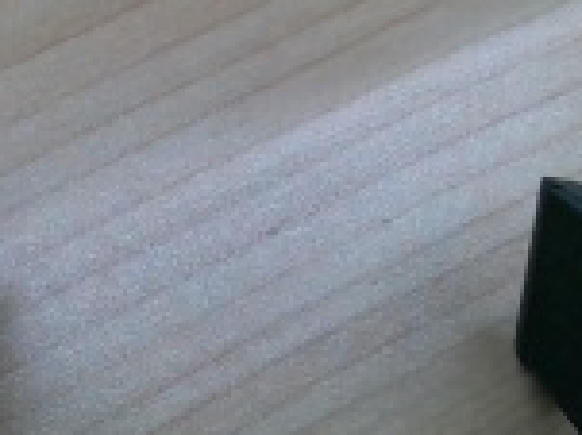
Nearer to camera: point (82, 282), or point (545, 132)? -> Point (82, 282)
What's the depth to point (487, 55)? -> 132 mm
quick q: point (210, 21) under 250 mm from the cam? Write 1 for yes and 0 for no. -> 1
